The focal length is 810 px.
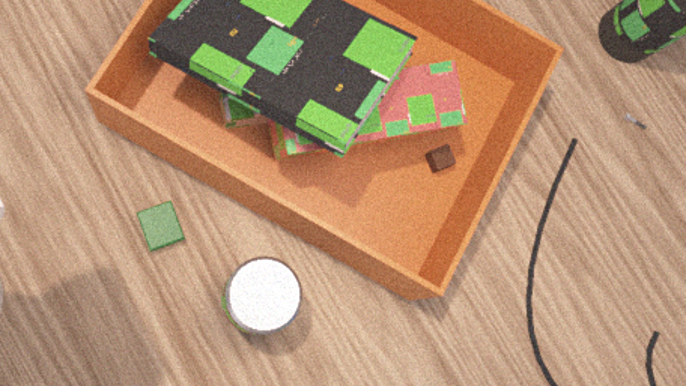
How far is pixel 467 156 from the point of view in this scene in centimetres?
95.9

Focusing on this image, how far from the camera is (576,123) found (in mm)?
996

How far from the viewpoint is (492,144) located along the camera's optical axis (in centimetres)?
92.0

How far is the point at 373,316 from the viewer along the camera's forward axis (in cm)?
91.0

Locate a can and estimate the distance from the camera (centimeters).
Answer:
[262,296], 78.1 centimeters

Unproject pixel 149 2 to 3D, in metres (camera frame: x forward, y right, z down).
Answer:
(0.798, -0.193, -0.191)

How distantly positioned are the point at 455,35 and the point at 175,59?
1.137 ft

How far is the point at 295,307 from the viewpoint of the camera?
786 mm

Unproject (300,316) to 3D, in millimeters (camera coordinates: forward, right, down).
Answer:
(895, -47, 134)

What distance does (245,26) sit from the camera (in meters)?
0.792

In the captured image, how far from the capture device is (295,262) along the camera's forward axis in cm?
90.4

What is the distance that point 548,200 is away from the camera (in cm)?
96.6

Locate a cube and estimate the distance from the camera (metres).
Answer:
(440, 158), 0.927 metres
